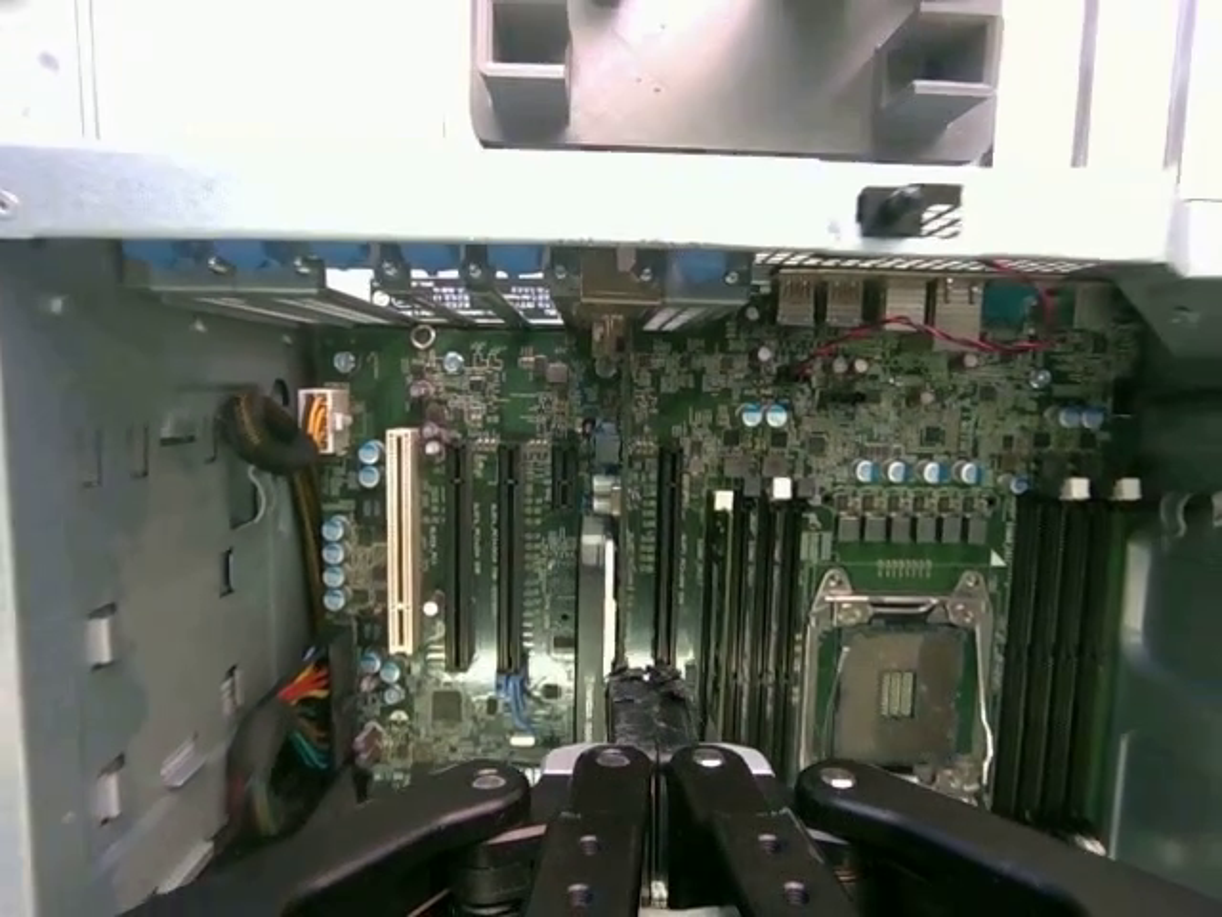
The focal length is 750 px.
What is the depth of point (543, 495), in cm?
29.3
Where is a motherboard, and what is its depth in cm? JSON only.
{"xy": [757, 505], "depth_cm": 28.7}
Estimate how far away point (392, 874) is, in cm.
8.4
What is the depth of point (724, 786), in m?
0.101
